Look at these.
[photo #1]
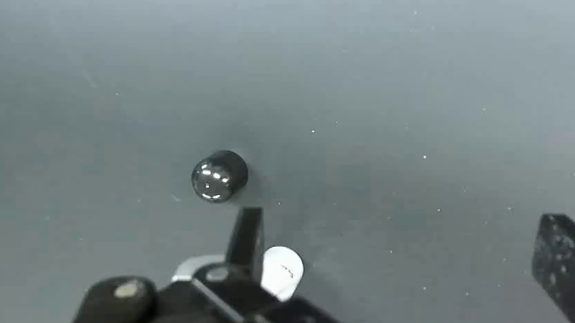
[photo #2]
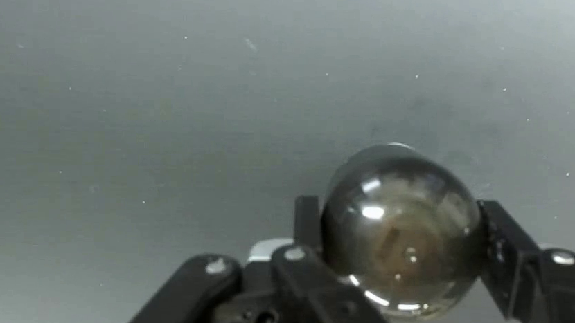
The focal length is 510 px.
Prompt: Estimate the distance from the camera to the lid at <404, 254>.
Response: I'd say 14.7cm.

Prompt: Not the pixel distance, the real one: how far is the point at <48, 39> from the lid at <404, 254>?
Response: 38.8cm

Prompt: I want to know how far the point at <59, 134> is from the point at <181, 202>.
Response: I'd say 12.0cm.

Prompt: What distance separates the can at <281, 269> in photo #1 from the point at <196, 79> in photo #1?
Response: Straight line: 23.1cm.

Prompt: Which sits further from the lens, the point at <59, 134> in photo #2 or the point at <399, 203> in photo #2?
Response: That's the point at <59, 134> in photo #2.

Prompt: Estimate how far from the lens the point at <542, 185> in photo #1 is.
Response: Approximately 50.3cm.

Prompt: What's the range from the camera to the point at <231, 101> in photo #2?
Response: Depth: 41.6cm.

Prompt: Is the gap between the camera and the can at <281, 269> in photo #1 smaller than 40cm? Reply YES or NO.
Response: NO

